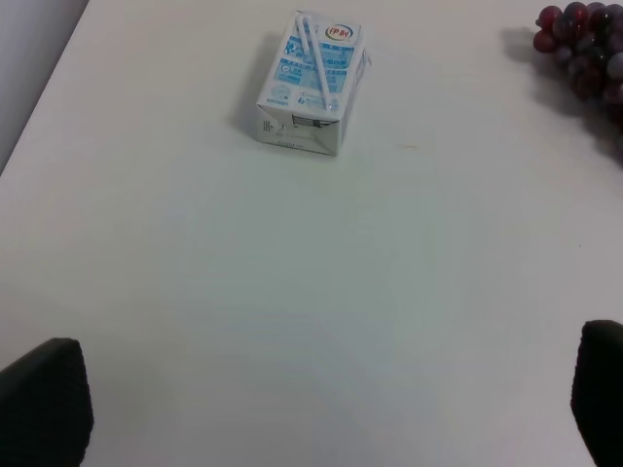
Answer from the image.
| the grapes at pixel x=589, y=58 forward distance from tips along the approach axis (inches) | 14.4 |
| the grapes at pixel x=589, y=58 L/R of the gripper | right |
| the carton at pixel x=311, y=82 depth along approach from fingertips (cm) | 34.4 |
